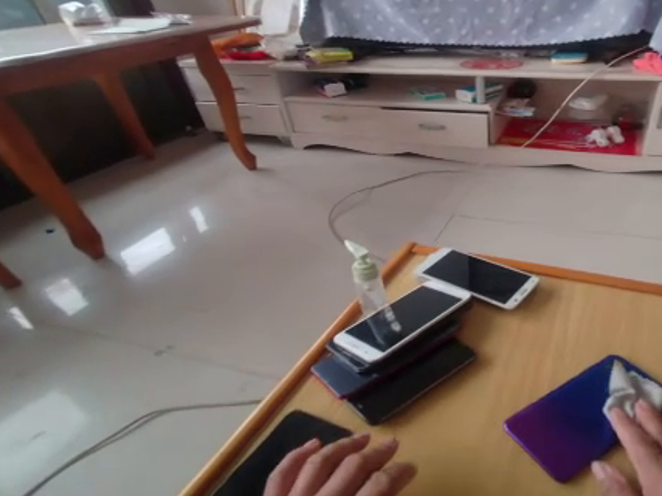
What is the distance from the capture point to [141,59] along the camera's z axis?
1469mm

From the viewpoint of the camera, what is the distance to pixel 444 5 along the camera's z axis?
5.351 feet

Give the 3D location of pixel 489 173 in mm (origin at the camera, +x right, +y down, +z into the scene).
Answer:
(570, -349, 1684)

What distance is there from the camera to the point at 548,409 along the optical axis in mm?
464

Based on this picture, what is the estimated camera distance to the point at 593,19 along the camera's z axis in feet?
4.60

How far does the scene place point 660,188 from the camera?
60.25 inches

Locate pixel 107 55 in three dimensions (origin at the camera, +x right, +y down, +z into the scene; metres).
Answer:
(-0.560, -0.664, 1.349)

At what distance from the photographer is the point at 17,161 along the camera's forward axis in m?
1.55

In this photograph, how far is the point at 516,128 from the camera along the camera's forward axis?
1.90 m

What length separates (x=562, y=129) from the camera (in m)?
1.82

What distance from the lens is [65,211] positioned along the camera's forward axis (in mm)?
1720

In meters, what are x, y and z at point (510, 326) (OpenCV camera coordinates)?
(0.209, 0.120, 0.567)
